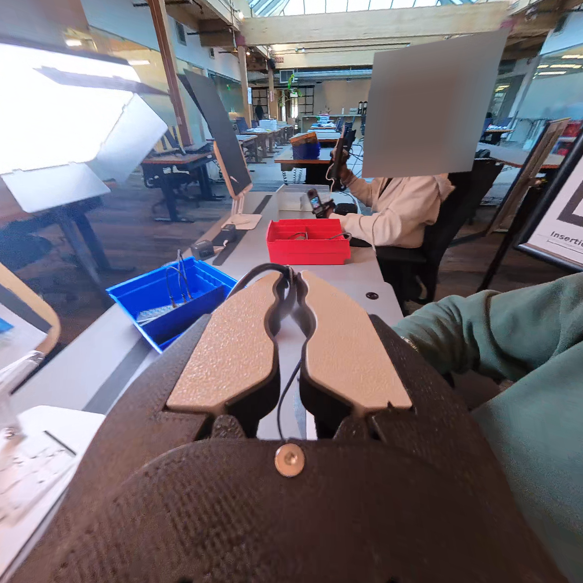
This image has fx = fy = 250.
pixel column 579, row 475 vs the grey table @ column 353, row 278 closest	Pixel column 579, row 475.
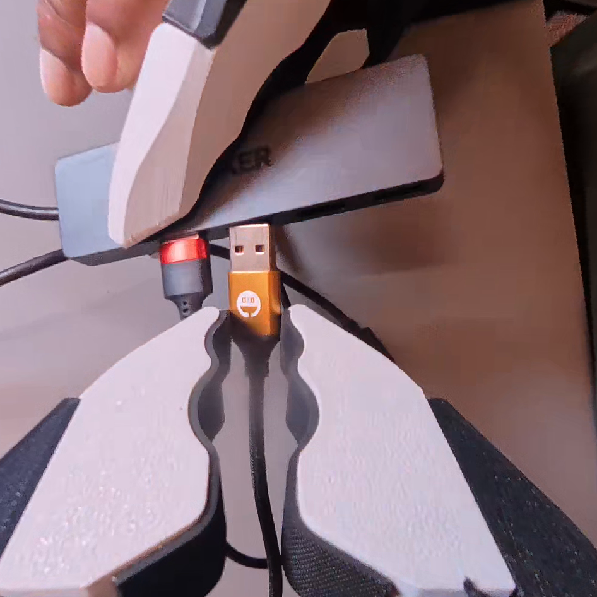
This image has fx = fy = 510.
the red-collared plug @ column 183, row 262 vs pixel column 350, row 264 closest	The red-collared plug @ column 183, row 262.
